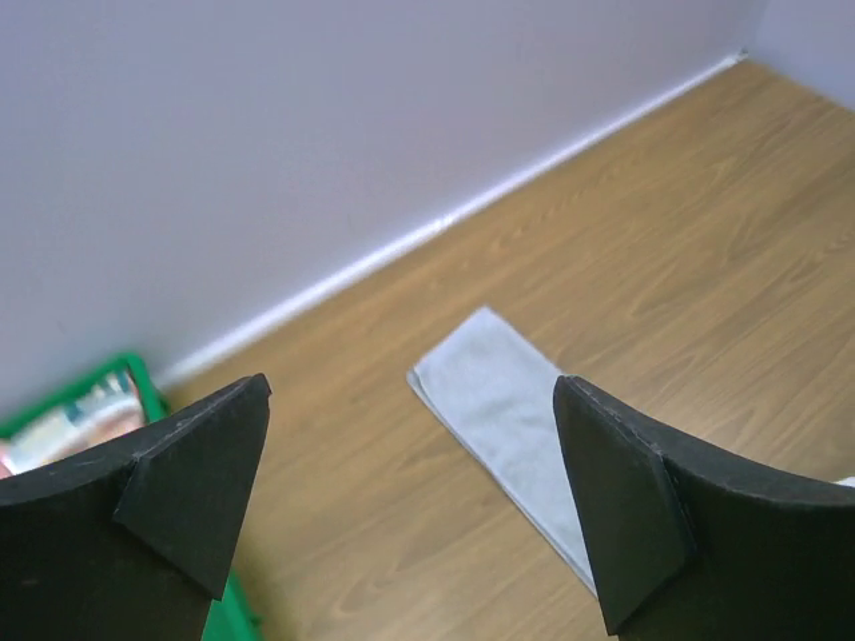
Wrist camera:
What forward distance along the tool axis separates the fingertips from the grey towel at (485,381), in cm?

21.8 centimeters

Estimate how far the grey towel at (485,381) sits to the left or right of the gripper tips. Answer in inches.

Right by 2.5 inches

